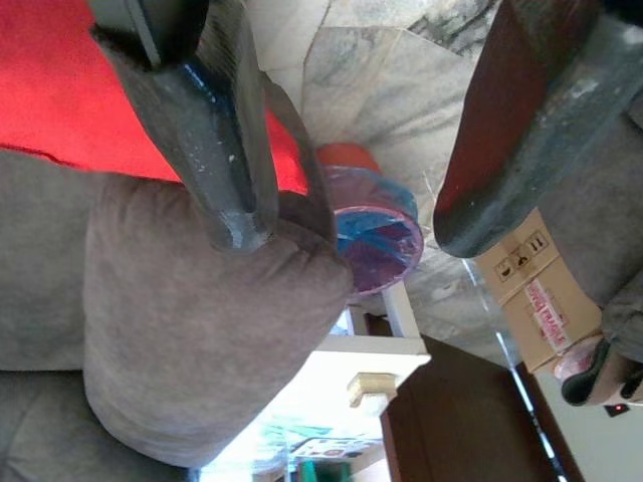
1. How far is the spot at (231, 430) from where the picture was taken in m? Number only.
0.618
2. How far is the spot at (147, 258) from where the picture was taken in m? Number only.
0.345
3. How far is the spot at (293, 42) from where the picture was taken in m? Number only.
0.729
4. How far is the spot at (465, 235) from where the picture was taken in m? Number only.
0.089
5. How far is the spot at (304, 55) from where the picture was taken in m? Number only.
0.748
